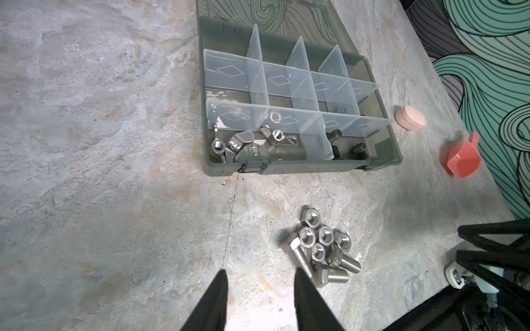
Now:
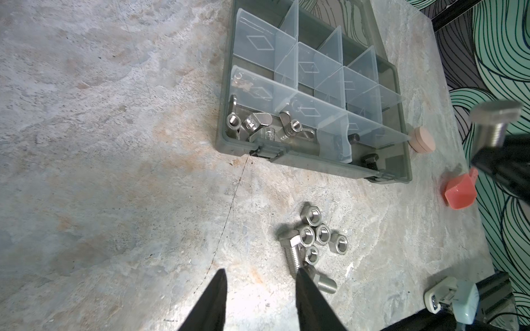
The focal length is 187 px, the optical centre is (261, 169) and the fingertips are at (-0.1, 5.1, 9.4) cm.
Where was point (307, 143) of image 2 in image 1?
[293, 148]
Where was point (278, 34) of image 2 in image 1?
[245, 59]
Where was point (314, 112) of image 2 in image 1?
[291, 119]
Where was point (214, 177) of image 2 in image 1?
[210, 199]
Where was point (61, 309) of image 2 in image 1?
out of view
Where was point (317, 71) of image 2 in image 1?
[288, 81]
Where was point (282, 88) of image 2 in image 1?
[255, 107]
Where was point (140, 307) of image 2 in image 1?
[161, 330]
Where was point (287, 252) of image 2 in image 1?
[291, 255]
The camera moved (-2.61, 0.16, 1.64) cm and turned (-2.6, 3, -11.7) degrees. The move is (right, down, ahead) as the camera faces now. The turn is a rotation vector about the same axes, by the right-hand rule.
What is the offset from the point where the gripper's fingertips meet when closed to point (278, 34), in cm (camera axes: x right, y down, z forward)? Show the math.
Match in image 1: (245, 59)
Lens distortion: small, but non-square pixels can throw off triangulation
Depth: about 21.0 cm
Right of the camera: about 2.0 cm
Down from the camera: about -14.3 cm
Offset = (right, down, depth) - fingertips = (2.0, -14.3, 21.0) - (-0.1, 5.1, 9.4) = (2.1, -19.4, 11.6) cm
Between the fingers? no
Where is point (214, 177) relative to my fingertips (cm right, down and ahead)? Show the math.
Match in image 1: (210, 199)
Lens distortion: small
Corrected for the turn = (210, 199) rotated by (2.6, -3, 11.7) degrees = (195, 179)
Shift in x = 195 - 214 = -19 px
Pixels from centre = 195 - 261 = -66 px
Depth = (focal length * move right - pixels from centre * move ahead) / shift = (187 * (-2.61) - (-66) * 1.64) / (-19) = (-488.07 - (-108.24)) / (-19) = -379.83 / (-19) = 20.0 cm
Right of the camera: about -5.0 cm
Down from the camera: about 0.7 cm
Offset = (right, down, depth) - fingertips = (-5.0, 0.7, 20.0) - (-0.1, 5.1, 9.4) = (-4.9, -4.4, 10.6) cm
Between the fingers? no
